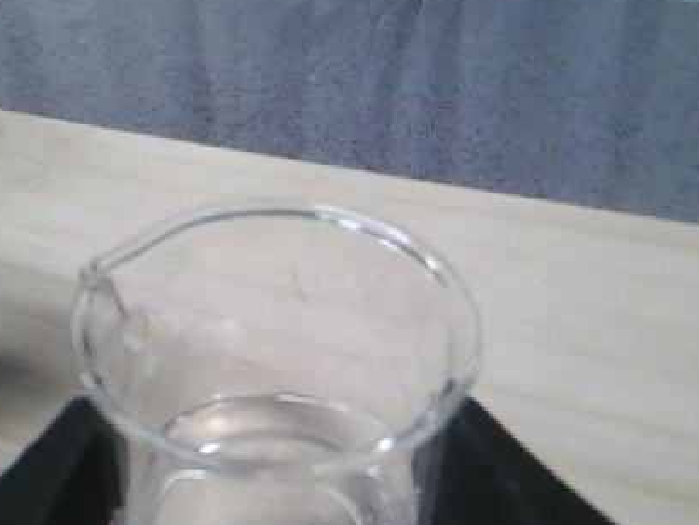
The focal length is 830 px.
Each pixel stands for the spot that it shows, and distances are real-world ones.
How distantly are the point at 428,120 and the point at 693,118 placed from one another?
11.7 cm

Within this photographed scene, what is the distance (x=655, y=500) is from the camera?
0.178 metres

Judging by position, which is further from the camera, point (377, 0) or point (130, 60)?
point (377, 0)

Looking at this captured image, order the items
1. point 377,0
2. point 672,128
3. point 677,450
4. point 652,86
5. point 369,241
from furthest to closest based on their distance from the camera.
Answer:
1. point 377,0
2. point 652,86
3. point 672,128
4. point 677,450
5. point 369,241

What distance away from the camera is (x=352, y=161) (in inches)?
14.08

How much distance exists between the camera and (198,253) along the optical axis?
11.9 cm

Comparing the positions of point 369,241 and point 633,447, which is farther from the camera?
point 633,447

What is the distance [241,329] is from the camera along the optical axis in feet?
0.424

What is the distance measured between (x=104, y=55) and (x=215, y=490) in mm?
429

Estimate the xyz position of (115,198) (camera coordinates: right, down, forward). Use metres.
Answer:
(-0.083, -0.023, 0.290)

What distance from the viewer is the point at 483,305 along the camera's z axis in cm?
23.5

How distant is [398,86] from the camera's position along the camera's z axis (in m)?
0.433

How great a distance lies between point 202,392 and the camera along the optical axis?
13.4 centimetres

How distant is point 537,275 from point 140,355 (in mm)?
152

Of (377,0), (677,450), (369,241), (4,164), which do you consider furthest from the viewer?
(377,0)

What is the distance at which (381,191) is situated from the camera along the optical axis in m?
0.293

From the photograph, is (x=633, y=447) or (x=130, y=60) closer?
(x=633, y=447)

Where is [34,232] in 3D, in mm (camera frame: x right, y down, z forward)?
(-105, -10, 271)

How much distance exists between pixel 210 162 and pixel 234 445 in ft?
0.622

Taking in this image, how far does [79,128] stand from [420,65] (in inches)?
7.76

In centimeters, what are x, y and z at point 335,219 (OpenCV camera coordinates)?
(-0.2, -0.6, 12.0)

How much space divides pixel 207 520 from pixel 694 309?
17.3 cm

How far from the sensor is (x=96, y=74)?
0.454m
